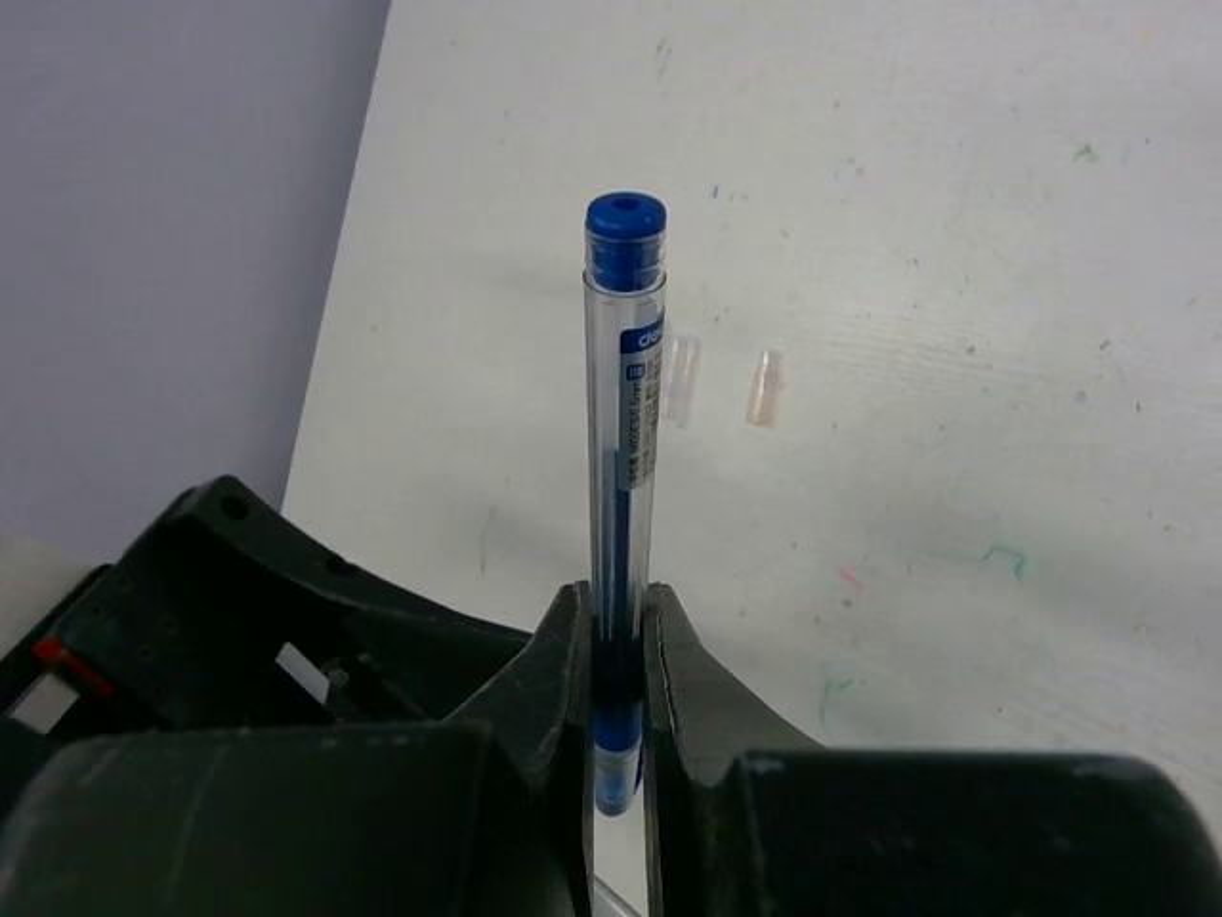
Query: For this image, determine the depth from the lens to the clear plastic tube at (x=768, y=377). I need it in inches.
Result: Its depth is about 13.4in.
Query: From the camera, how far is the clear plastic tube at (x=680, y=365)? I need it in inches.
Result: It's 14.7in away.
